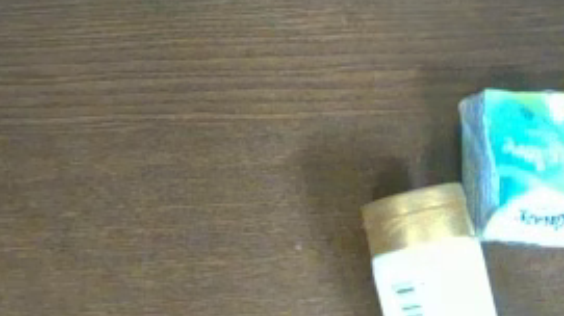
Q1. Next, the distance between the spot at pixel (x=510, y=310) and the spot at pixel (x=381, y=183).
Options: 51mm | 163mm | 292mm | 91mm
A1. 91mm

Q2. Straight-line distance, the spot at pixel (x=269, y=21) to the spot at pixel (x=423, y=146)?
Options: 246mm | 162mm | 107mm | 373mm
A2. 107mm

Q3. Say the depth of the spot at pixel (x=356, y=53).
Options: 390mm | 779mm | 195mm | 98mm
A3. 390mm

